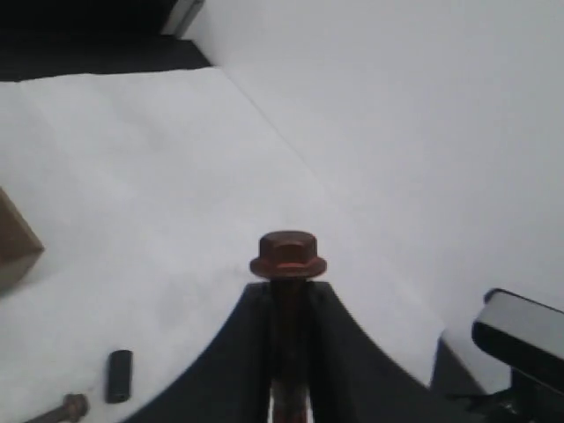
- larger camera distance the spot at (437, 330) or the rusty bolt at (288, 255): spot at (437, 330)
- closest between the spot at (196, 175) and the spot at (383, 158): spot at (196, 175)
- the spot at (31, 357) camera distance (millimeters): 296
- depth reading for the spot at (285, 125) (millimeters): 695
